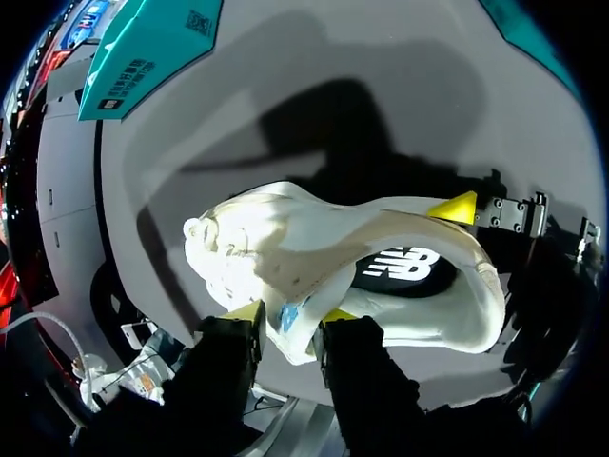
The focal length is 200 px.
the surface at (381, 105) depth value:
14.4 centimetres
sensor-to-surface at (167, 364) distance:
72.2 centimetres
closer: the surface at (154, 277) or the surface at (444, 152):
the surface at (444, 152)
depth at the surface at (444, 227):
9.9 centimetres
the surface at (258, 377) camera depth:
32.2 centimetres
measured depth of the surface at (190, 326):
36.1 centimetres
